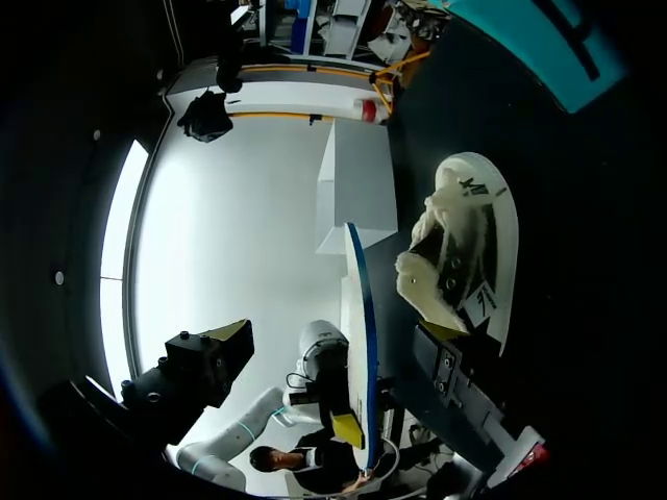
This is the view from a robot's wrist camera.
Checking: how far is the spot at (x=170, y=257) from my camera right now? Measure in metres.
1.51 metres

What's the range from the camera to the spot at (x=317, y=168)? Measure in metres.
1.85 metres

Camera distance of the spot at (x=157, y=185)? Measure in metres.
1.57 metres

